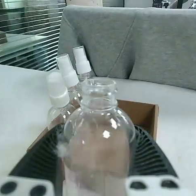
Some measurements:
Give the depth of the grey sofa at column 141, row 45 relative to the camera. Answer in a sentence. The depth at the grey sofa at column 141, row 45 is 461 millimetres.
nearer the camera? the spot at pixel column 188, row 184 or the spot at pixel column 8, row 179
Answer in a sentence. Weighing the spot at pixel column 188, row 184 against the spot at pixel column 8, row 179 for camera distance, the nearer is the spot at pixel column 8, row 179.
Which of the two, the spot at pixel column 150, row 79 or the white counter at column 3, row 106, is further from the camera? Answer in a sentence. Between the white counter at column 3, row 106 and the spot at pixel column 150, row 79, the one that lies farther from the camera is the spot at pixel column 150, row 79.
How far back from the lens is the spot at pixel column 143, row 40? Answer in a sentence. The depth of the spot at pixel column 143, row 40 is 450 millimetres.
